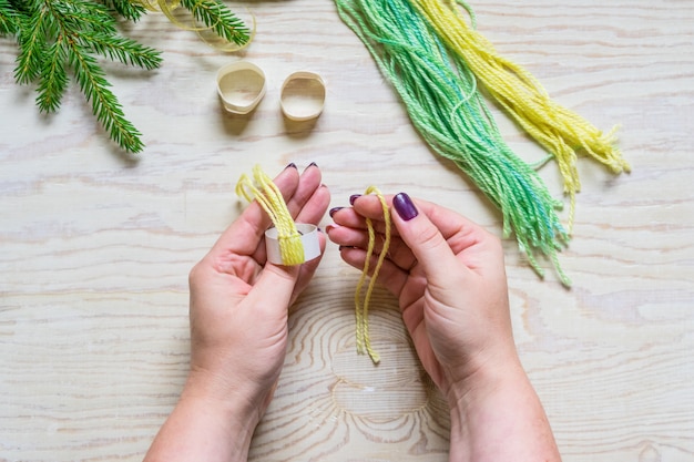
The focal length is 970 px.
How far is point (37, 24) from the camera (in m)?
0.76
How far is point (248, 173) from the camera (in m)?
0.78
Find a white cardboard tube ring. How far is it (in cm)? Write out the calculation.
Pixel: (305, 242)
Opposite edges: (265, 247), (317, 239)
Size in the image = sqrt((317 - 265)**2 + (247 - 239)**2) = 53 px
True size ~ 3.9 cm
Depth = focal length * true size / size in the image = 970 * 3.9 / 53 = 71.4 cm
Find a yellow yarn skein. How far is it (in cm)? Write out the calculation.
Pixel: (274, 213)
Opposite edges: (253, 167), (302, 263)
Size in the image = sqrt((302 - 253)**2 + (263 - 167)**2) = 108 px
True size ~ 8.0 cm
Depth = focal length * true size / size in the image = 970 * 8.0 / 108 = 71.9 cm
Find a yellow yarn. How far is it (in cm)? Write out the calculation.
Pixel: (381, 257)
Opposite edges: (361, 352), (379, 191)
Size in the image = sqrt((379 - 361)**2 + (352 - 191)**2) = 162 px
True size ~ 13.0 cm
Depth = focal length * true size / size in the image = 970 * 13.0 / 162 = 77.8 cm
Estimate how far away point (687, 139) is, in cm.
79.1
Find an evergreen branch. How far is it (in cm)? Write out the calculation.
Pixel: (103, 100)
Opposite edges: (71, 43), (135, 152)
Size in the image = sqrt((135 - 71)**2 + (152 - 43)**2) = 126 px
True size ~ 10.0 cm
Depth = focal length * true size / size in the image = 970 * 10.0 / 126 = 77.0 cm
